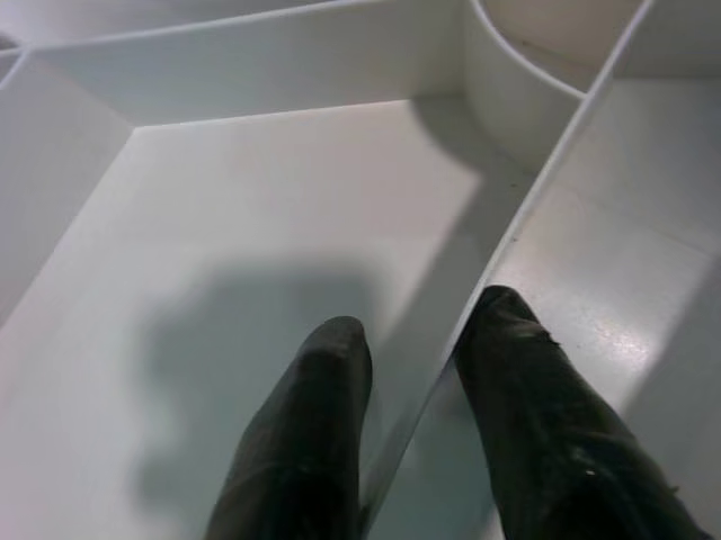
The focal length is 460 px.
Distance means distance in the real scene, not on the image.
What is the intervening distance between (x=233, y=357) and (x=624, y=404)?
100mm

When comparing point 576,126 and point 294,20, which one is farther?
point 294,20

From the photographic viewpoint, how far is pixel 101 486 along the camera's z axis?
0.421 feet

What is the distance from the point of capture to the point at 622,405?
102mm

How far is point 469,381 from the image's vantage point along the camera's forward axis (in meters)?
0.083

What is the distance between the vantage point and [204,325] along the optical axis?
0.137m

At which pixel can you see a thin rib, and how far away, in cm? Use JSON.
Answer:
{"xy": [488, 273], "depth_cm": 9.6}

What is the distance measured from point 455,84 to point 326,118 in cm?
4.3

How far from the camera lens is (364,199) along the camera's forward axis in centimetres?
13.7

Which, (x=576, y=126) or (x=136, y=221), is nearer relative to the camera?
(x=576, y=126)

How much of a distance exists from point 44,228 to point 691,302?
0.696ft

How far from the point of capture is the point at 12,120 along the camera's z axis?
163 mm

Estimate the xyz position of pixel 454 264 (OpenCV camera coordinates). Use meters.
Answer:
(0.023, -0.002, 0.119)

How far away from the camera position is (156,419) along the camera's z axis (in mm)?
134

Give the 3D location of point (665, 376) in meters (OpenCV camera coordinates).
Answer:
(0.067, 0.023, 0.102)

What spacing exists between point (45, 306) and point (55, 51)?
9.7 centimetres

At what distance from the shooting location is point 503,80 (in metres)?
0.114
